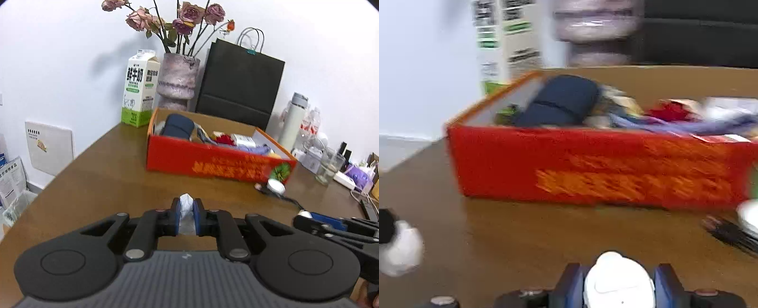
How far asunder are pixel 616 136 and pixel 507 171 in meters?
0.102

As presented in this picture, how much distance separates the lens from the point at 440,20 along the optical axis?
2.794 feet

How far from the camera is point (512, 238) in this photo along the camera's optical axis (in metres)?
0.313

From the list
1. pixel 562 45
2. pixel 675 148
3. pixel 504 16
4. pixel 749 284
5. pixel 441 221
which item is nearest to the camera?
pixel 749 284

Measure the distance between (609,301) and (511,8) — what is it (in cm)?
49.7

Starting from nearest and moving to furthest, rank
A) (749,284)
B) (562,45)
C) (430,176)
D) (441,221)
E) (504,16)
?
(749,284) → (441,221) → (430,176) → (504,16) → (562,45)

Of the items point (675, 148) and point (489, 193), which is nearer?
point (675, 148)

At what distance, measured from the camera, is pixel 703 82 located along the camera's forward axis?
0.484 m

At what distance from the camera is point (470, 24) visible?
2.689ft

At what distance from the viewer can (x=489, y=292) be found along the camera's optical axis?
25.8 centimetres

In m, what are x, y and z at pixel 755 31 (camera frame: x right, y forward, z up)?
(0.238, 0.480, 0.164)

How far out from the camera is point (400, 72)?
97.1cm

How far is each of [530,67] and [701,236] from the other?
387mm

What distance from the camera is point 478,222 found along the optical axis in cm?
34.0

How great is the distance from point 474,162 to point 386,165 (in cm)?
90.1

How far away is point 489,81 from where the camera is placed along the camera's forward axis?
23.74 inches

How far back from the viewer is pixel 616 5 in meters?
0.564

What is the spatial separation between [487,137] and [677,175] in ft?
0.515

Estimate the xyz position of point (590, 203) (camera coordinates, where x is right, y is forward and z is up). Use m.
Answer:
(0.018, 0.340, -0.041)

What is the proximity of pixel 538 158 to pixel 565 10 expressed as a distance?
0.324m

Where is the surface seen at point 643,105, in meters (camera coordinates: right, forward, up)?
(0.095, 0.519, 0.062)

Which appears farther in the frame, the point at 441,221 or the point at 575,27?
the point at 575,27

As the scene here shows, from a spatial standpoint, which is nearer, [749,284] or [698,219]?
[749,284]
